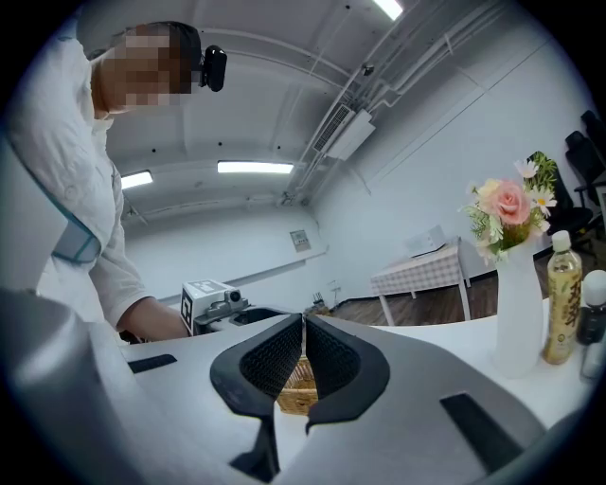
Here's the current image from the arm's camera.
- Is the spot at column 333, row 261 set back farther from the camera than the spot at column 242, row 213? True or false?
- true
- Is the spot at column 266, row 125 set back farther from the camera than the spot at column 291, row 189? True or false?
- false
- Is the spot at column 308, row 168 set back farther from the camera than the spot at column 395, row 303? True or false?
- true
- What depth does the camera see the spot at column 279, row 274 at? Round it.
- 10 ft
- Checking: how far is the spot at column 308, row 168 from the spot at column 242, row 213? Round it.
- 6 ft
